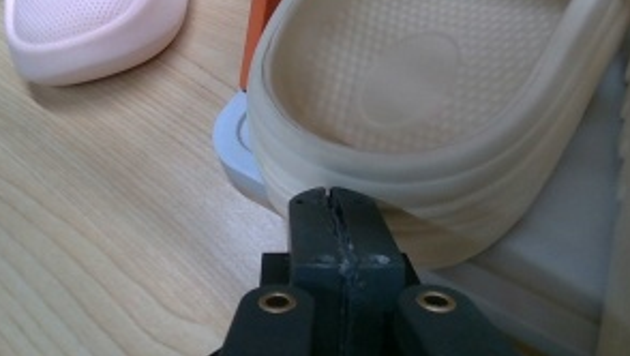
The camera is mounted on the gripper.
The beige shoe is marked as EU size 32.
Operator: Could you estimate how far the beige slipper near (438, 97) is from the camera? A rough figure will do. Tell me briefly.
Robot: Depth: 5 inches.
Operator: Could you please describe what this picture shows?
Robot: A closed black gripper is in front of a beige slipper-like shoe, with part of a pale pink one at the upper left, a light blue item and an orange item beside the beige one, and a light wood-grain surface underneath.
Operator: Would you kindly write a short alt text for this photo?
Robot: A black gripper reaches toward a beige slipper on a wood-grain surface.
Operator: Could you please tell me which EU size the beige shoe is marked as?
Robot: EU size 32.
